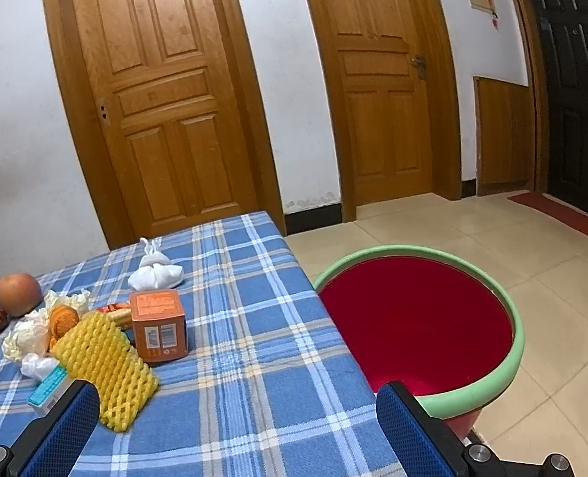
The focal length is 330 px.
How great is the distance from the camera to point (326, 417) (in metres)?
0.191

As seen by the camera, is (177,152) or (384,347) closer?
(384,347)

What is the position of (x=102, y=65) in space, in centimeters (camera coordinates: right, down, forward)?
(-99.4, -102.2, 143.3)

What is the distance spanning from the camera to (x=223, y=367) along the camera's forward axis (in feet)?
0.799

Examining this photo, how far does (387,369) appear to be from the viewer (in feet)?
1.534

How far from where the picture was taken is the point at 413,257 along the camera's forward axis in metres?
0.401

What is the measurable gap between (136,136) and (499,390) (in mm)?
1901

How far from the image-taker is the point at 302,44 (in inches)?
59.91

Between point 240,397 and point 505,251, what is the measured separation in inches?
65.93

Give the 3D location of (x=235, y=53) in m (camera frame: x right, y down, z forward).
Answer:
(-0.248, -0.937, 1.445)

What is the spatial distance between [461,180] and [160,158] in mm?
1965

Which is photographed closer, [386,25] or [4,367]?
[4,367]

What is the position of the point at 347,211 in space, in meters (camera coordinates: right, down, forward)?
(0.314, -0.161, 1.934)

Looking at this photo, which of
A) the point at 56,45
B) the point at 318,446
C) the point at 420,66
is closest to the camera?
the point at 318,446

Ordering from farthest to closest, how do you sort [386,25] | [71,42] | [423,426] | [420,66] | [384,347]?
[420,66] → [386,25] → [71,42] → [384,347] → [423,426]

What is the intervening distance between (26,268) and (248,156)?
1.466 meters

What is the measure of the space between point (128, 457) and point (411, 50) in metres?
2.452

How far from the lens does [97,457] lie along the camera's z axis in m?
0.161

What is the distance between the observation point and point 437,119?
6.728 ft

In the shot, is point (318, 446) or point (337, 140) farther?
point (337, 140)

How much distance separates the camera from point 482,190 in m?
2.202

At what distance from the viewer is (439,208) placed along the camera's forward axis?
6.627 ft

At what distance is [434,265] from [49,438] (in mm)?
413
